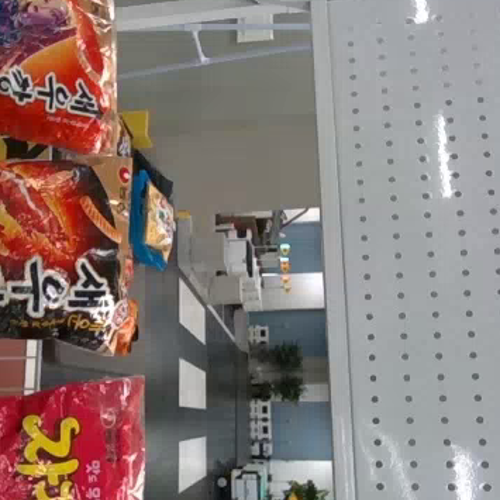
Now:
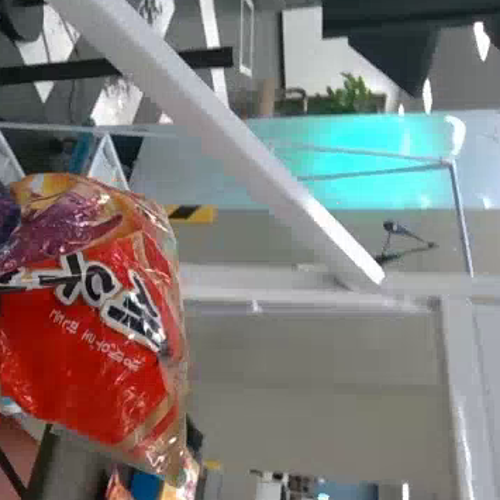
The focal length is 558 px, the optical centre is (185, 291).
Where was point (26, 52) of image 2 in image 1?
out of view
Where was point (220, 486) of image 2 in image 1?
[191, 248]
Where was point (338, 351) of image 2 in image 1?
[281, 90]
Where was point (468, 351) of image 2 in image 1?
[323, 29]
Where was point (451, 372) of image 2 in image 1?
[314, 42]
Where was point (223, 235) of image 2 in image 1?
out of view
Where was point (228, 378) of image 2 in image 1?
[187, 130]
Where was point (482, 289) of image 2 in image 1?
out of view
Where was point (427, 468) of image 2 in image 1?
hidden
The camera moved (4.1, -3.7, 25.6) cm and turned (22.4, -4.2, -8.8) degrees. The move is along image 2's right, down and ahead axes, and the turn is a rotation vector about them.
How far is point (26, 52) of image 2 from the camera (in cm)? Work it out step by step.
Match in image 1: out of view, so can't triangulate
Depth by eye ≈ 227.3 cm
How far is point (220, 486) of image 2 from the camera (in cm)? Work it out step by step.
Match in image 1: (191, 248)
Lens distortion: small
Corrected for the turn = (191, 248) rotated by (-22.4, 4.2, 8.8) degrees = (223, 477)
Parallax in y = 477 - 486 = -9 px, too small to triangulate
Depth by eye ≈ 606.0 cm
